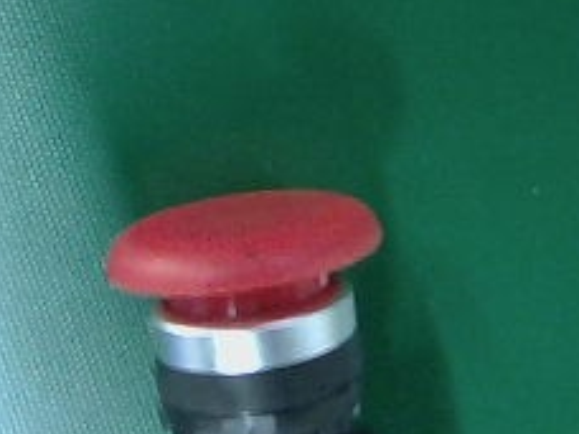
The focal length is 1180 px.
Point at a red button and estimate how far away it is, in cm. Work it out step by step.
Position in the image: (234, 260)
Endpoints: (111, 277), (382, 238)
Size in the image = √((382 − 111)² + (277 − 238)²) = 274 px
Actual size ≈ 3.9 cm
Distance = focal length × actual size / size in the image = 1180 × 3.9 / 274 = 16.8 cm
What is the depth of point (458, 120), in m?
0.182
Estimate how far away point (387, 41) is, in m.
0.181
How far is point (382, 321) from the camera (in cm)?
18.4
